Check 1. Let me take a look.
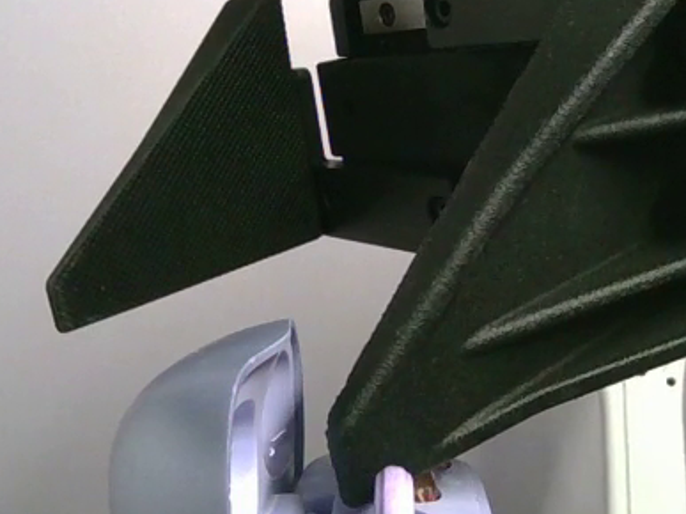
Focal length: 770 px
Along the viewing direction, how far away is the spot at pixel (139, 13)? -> 69.7 cm.
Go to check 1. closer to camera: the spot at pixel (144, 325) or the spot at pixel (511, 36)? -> The spot at pixel (511, 36).
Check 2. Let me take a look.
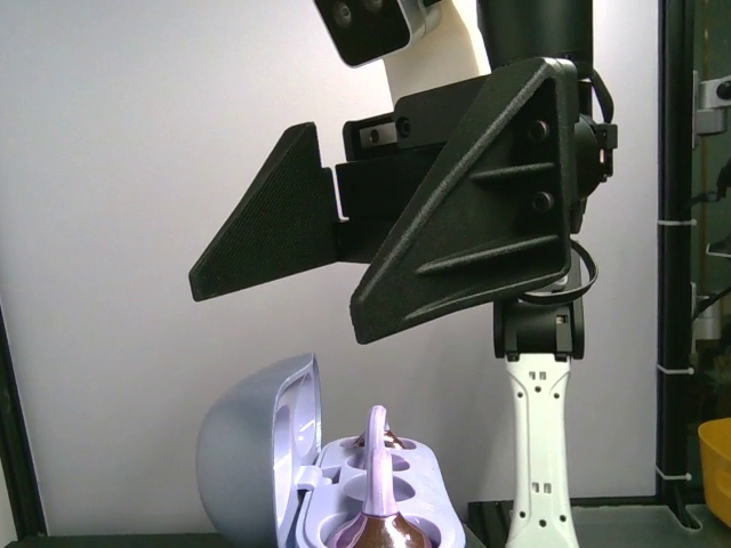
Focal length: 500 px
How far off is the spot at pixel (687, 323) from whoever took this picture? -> 65.9 cm.
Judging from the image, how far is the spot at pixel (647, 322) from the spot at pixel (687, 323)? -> 4.9 cm.
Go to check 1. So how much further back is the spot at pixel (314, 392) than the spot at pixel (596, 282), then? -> 65.0 cm.
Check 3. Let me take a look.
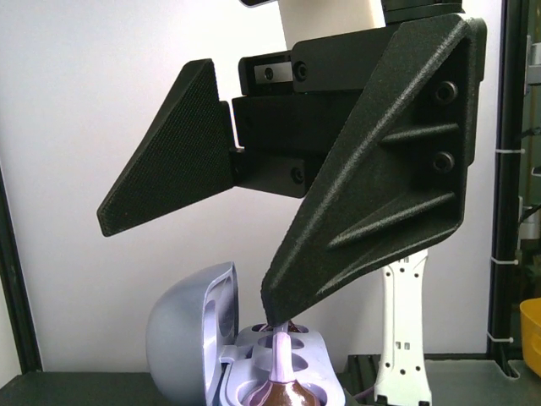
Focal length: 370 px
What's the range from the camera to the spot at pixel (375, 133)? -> 9.8 cm.
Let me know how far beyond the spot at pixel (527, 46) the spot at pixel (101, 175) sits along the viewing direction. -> 15.9 cm.
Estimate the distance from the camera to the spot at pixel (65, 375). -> 79.0 cm.
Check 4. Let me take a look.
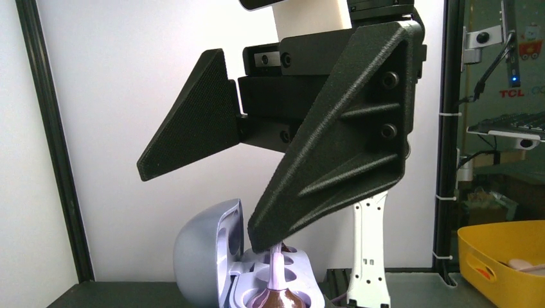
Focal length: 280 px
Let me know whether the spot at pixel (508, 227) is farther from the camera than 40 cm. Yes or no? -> Yes.
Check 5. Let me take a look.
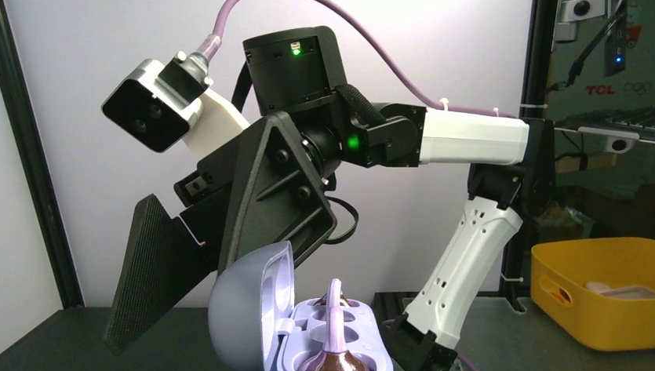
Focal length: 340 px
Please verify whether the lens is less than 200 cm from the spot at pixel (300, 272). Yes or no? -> Yes.
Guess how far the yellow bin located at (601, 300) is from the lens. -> 54.0 cm.
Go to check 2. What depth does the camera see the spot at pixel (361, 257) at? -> 22.3 cm.
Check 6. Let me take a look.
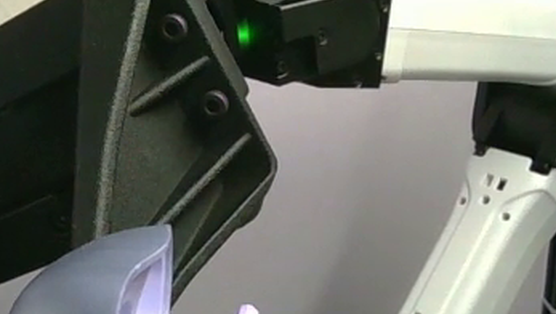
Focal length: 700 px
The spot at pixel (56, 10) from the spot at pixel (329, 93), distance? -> 55.3 cm.
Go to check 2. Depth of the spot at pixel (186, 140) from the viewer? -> 71.8 cm.
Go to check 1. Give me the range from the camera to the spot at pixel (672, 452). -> 45.8 cm.
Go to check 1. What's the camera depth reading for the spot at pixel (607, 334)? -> 12.0 cm.
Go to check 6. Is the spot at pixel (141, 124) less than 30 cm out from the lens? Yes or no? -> Yes.
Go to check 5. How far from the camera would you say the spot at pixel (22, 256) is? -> 70.9 cm.
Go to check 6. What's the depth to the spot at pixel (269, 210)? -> 75.1 cm.
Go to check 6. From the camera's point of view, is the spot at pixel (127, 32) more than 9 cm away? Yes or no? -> Yes.
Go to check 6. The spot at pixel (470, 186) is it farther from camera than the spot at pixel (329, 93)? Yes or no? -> No.
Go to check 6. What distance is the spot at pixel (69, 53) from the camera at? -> 17.8 cm.
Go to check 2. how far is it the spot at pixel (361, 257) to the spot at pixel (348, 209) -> 2.4 cm.
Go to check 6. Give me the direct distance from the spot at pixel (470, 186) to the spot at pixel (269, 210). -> 30.9 cm.
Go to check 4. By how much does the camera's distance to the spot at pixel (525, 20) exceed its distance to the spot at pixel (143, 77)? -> 131.5 cm.
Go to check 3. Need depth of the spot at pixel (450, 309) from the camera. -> 72.4 cm.
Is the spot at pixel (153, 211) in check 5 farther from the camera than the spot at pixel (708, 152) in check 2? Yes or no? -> No.
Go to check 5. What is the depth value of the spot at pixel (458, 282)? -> 42.5 cm.
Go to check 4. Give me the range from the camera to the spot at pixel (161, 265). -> 81.9 cm.
